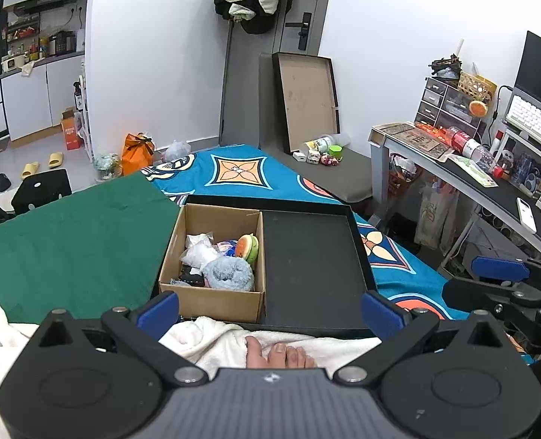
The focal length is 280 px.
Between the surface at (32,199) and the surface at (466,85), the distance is 1798 millimeters.
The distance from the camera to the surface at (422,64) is 838 millimeters.
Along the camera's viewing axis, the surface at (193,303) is 388 millimeters out.
